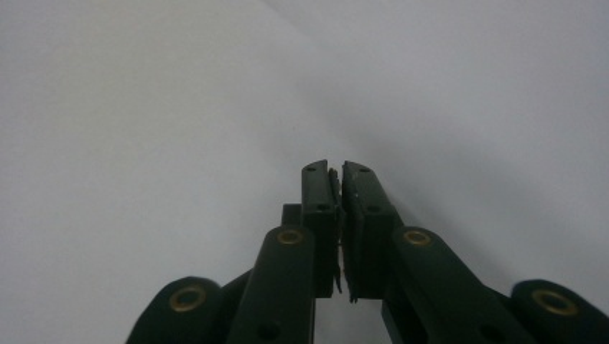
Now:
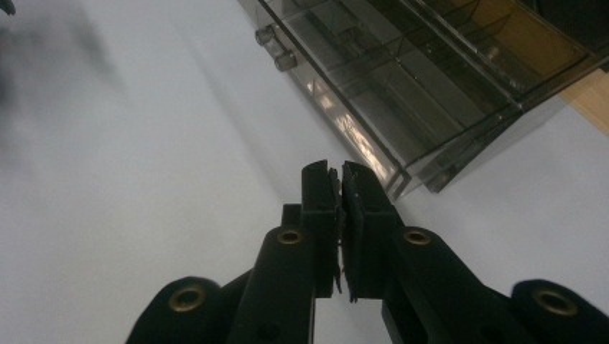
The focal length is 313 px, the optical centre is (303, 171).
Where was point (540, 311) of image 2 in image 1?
on the gripper
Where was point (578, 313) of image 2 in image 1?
on the gripper
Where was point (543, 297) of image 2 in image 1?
on the gripper
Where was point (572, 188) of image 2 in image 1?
out of view
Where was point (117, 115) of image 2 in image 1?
out of view
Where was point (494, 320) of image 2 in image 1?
on the gripper
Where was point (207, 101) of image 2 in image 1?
out of view
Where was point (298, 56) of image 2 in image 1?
out of view
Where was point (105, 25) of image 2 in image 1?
out of view
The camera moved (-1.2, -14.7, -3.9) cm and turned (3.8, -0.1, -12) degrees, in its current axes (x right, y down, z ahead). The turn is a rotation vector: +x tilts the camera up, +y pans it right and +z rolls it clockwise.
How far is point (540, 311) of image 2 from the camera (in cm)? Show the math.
Match in image 1: it moves with the camera, so can't triangulate
Depth by eye ≈ 5.4 cm
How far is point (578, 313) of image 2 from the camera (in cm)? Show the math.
Match in image 1: it moves with the camera, so can't triangulate
Depth by eye ≈ 5.3 cm
